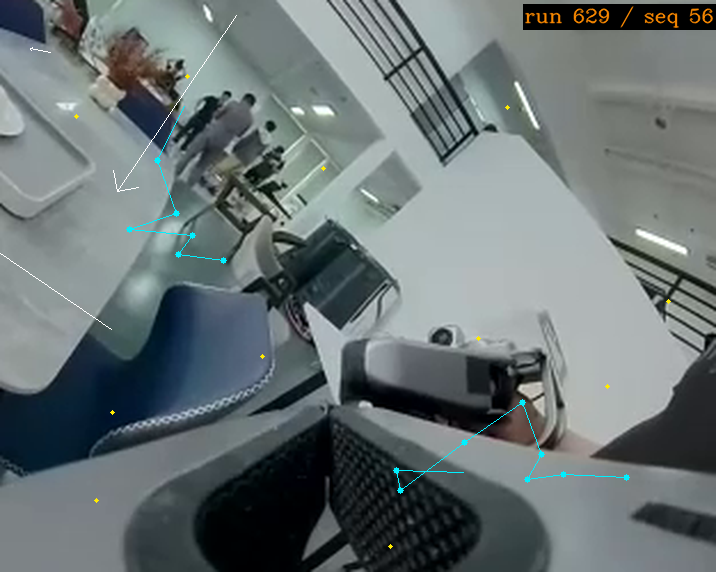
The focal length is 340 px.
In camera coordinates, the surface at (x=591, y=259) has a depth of 2.67 m.
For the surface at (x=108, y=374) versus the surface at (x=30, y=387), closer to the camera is the surface at (x=30, y=387).
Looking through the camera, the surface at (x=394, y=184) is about 4.90 m away.
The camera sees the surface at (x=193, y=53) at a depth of 4.34 m.
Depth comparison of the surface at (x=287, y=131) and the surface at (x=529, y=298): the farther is the surface at (x=287, y=131).
